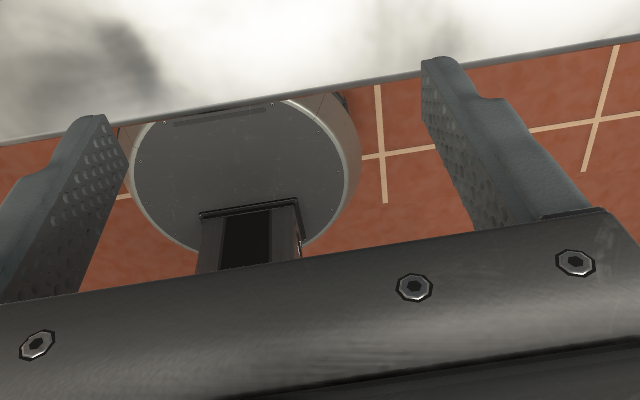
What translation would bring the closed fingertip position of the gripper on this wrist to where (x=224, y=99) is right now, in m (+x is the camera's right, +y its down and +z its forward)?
(-0.035, -0.027, 0.104)

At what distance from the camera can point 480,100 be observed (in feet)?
0.384

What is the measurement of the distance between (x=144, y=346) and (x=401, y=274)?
1.36 inches

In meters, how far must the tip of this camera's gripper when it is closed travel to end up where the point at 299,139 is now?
0.837

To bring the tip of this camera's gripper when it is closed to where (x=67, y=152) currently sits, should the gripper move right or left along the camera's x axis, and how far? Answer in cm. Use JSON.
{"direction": "left", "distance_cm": 5.2}

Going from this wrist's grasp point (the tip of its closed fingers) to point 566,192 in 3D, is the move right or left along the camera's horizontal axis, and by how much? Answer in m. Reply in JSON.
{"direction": "right", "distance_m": 0.063}

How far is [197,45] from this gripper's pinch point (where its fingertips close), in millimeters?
107

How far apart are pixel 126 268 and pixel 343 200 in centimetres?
84.9

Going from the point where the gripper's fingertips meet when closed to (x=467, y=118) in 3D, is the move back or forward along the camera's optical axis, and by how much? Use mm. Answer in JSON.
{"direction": "back", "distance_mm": 36}

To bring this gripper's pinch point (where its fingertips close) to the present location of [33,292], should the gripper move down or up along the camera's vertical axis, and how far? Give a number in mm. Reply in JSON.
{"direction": "down", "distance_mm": 46}

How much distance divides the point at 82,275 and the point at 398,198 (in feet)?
4.444

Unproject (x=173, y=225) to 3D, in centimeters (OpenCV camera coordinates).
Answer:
(-34.3, 6.0, 110.4)

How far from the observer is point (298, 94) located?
25.5 cm

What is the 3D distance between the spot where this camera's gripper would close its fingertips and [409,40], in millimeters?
123

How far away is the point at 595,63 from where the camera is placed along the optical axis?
3.940ft

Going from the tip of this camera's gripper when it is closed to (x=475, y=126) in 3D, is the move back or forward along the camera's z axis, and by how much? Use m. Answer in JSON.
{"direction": "back", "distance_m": 0.039}

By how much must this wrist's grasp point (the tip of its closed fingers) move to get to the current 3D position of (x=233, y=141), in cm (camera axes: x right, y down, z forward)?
(-16.2, -9.4, 82.2)

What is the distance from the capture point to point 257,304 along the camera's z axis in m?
0.063

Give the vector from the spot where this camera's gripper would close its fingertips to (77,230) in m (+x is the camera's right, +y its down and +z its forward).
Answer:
(-0.044, 0.035, -0.031)

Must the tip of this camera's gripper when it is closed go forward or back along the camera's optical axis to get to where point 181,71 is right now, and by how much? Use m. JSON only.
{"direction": "forward", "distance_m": 0.092}
